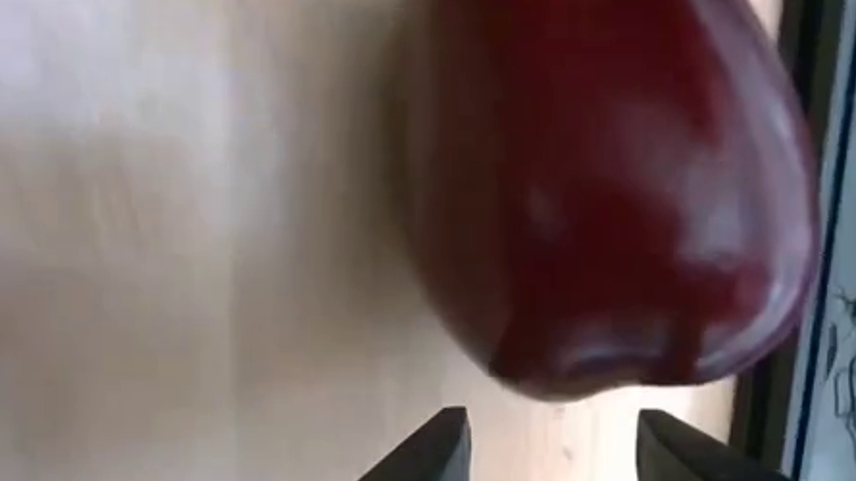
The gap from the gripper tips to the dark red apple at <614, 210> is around 3.9 cm.
